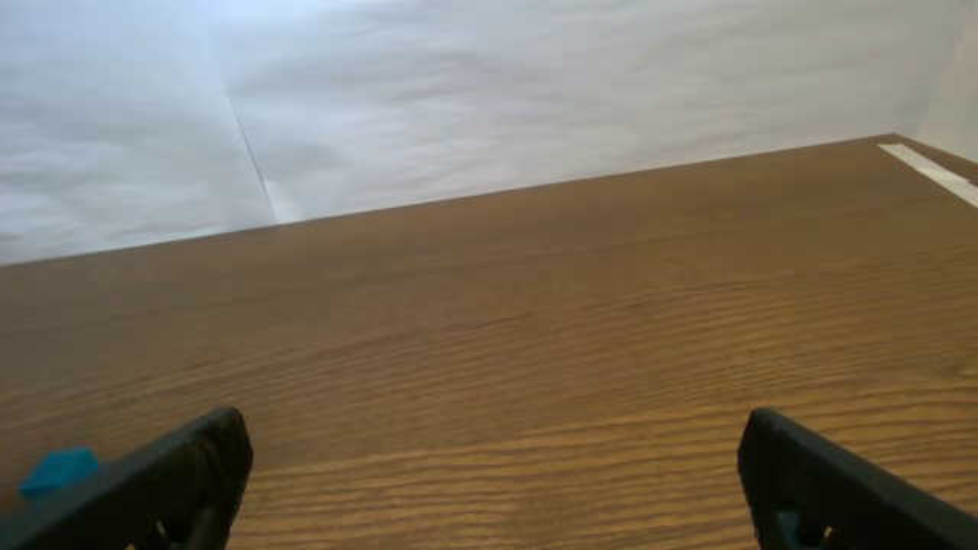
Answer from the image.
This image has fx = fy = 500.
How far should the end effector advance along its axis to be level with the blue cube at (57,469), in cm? 13.3 cm.
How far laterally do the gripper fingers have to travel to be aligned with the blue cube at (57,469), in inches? Left 10.4 in.
